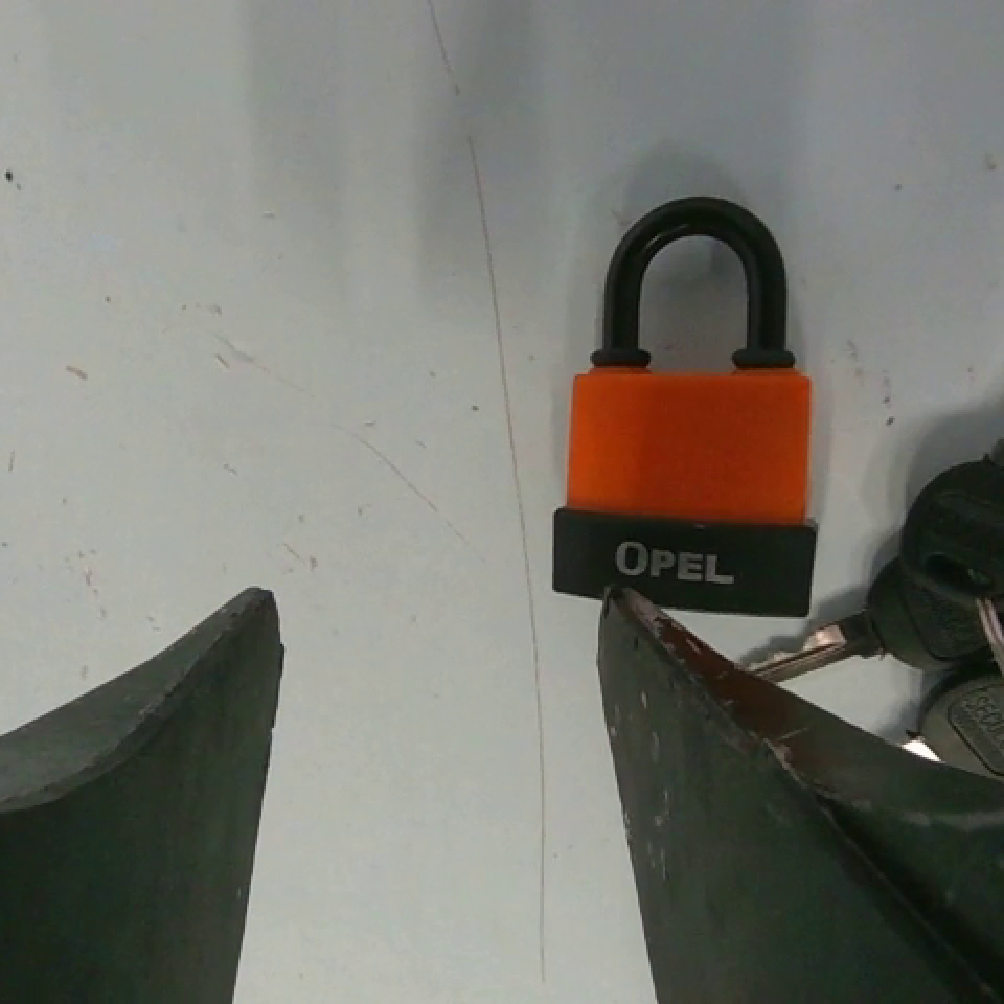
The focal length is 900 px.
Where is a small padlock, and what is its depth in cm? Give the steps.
Pixel: (678, 523)
Endpoints: (678, 607), (712, 200)
Size in pixels = √((712 − 678)² + (607 − 200)²) = 408 px
Real size ≈ 7.1 cm
Depth = focal length × real size ÷ size in pixels = 900 × 7.1 ÷ 408 = 15.7 cm
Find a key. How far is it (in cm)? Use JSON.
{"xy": [979, 737], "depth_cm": 15.6}
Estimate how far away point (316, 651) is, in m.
0.219
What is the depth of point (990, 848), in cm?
4.5
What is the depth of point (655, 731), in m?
0.109
